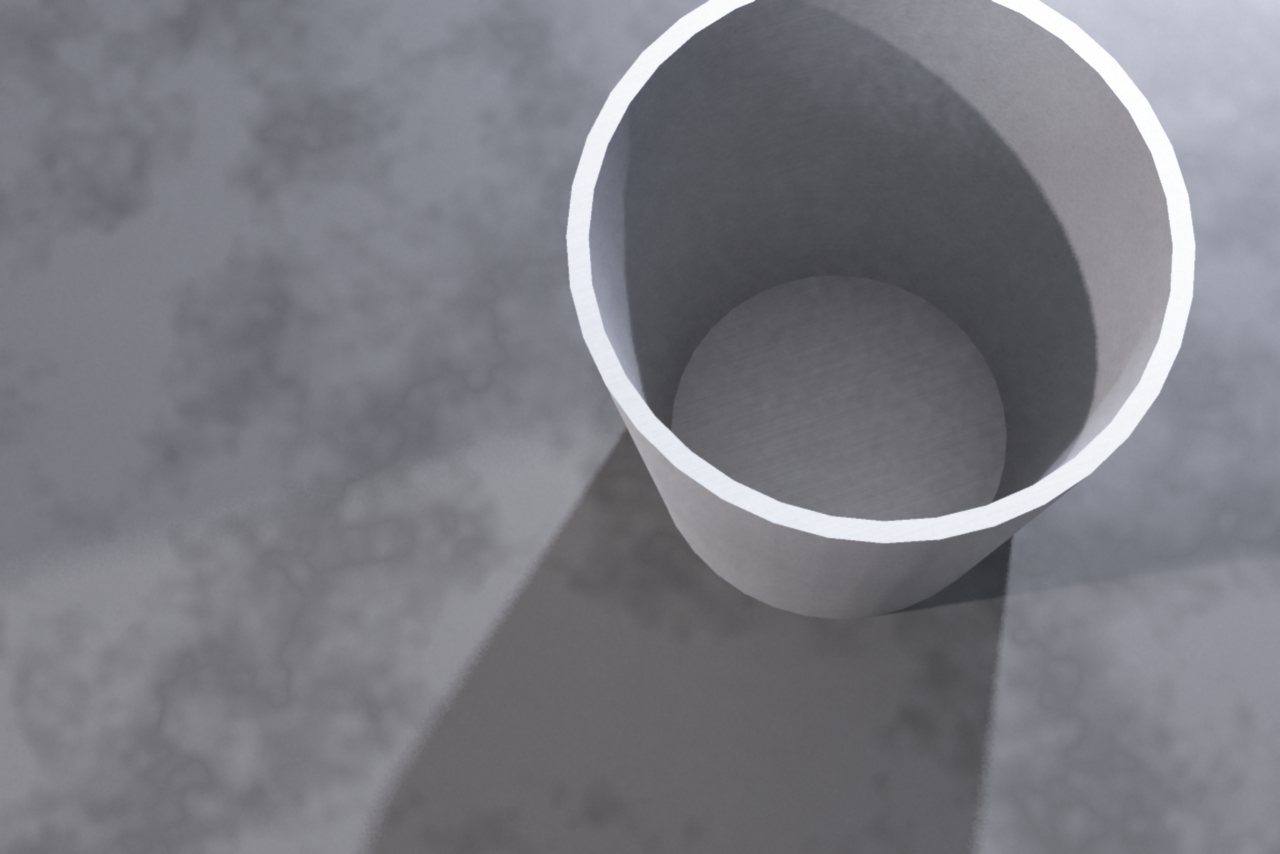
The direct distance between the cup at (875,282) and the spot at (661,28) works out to 59 mm.
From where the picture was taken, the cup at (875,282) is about 533 mm away.
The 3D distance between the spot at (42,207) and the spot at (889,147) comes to 145 mm.
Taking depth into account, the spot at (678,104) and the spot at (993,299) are 76 mm apart.
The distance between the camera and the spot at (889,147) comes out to 497 mm.
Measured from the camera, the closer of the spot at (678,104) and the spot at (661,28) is the spot at (678,104).
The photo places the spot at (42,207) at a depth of 540 mm.
